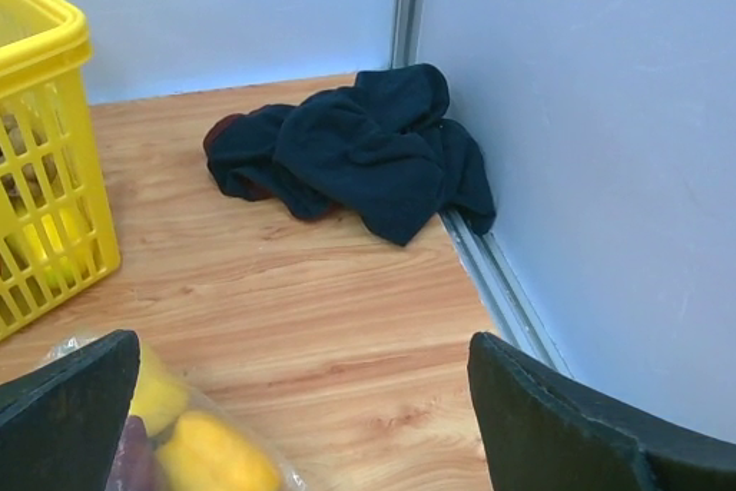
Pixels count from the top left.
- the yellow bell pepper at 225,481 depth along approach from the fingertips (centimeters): 4.1
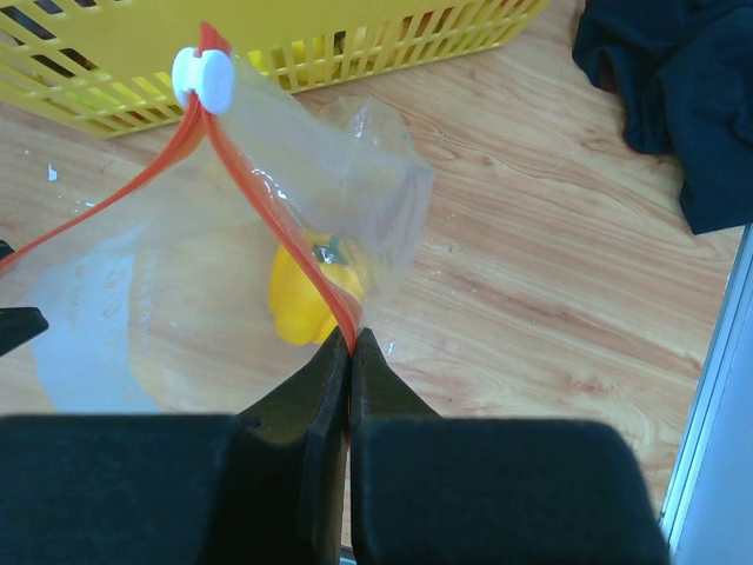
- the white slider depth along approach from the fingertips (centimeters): 2.7
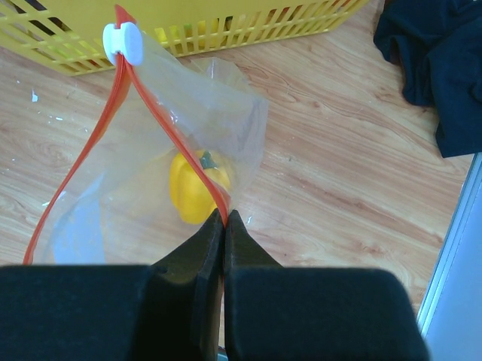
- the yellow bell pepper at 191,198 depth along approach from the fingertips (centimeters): 11.5
